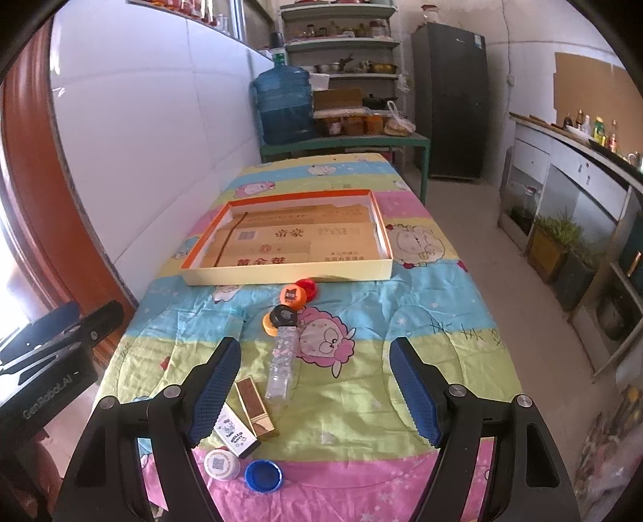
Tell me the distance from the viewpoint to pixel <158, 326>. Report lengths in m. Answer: 0.287 metres.
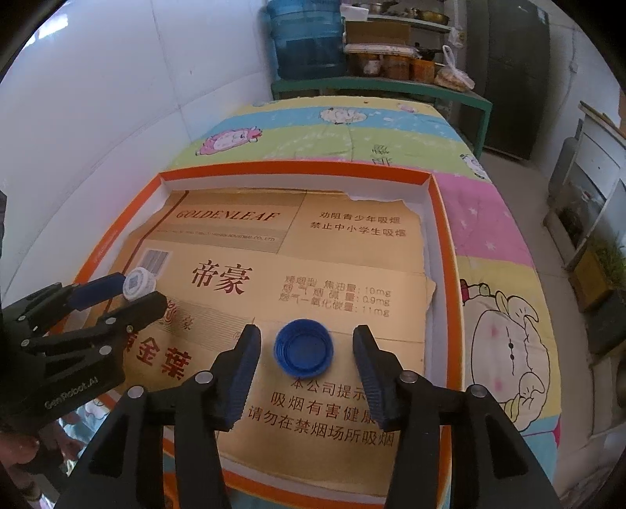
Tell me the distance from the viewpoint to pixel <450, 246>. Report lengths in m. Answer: 0.127 metres.
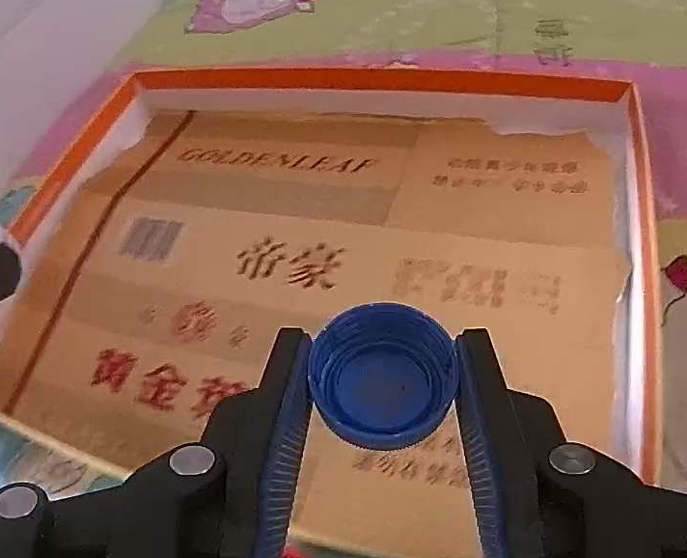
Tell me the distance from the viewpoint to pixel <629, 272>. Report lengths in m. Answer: 0.224 metres.
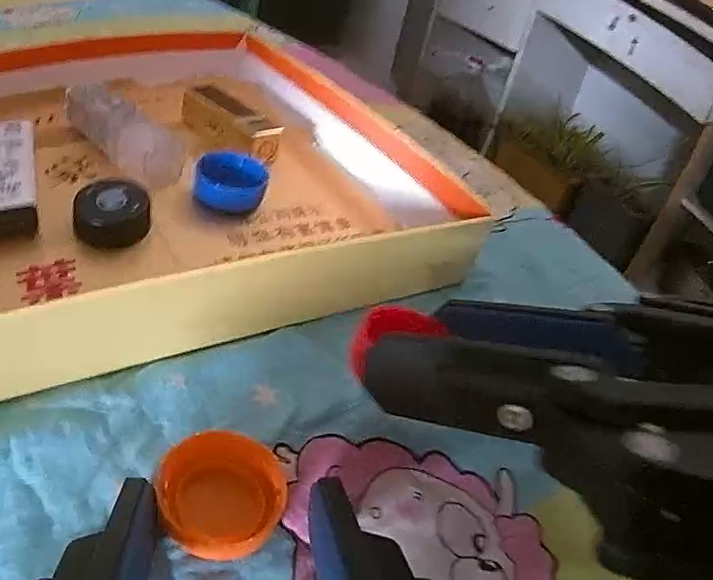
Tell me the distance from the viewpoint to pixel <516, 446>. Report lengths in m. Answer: 0.161 metres.
